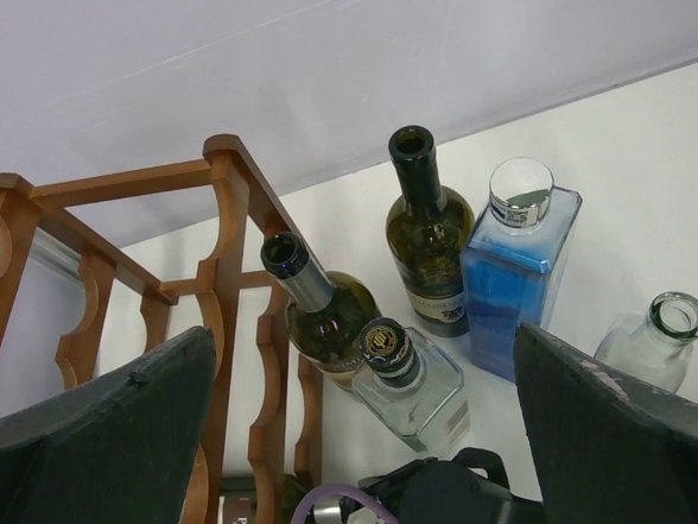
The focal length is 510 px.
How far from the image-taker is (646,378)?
12.76 inches

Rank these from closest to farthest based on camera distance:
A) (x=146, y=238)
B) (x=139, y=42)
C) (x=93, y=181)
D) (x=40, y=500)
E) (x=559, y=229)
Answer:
(x=40, y=500) → (x=559, y=229) → (x=93, y=181) → (x=139, y=42) → (x=146, y=238)

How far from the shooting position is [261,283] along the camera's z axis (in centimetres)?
63.3

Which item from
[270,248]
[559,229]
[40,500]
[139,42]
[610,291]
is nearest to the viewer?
[40,500]

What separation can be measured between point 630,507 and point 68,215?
520 millimetres

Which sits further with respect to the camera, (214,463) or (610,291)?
(610,291)

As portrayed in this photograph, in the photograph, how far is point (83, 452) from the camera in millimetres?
81

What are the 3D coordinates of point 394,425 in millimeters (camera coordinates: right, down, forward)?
(32, 114, 353)

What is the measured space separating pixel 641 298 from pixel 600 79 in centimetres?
30.8

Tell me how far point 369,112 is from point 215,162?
0.295m

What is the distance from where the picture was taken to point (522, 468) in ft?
1.594

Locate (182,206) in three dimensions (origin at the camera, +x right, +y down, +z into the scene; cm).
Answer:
(-22.6, -7.6, 70.7)

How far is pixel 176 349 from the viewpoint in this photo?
0.395 feet

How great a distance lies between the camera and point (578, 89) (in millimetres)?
667

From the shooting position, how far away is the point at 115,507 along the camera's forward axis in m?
0.091

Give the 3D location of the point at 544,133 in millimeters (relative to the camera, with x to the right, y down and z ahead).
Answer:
(252, -165, 654)

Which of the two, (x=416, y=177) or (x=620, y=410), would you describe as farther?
(x=416, y=177)

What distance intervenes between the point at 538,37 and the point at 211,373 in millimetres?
593

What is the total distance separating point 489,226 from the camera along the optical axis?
304 millimetres

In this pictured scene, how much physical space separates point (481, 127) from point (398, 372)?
487 mm

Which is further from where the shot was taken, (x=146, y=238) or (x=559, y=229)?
(x=146, y=238)

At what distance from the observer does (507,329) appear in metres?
0.399

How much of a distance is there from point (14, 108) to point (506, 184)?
513 millimetres
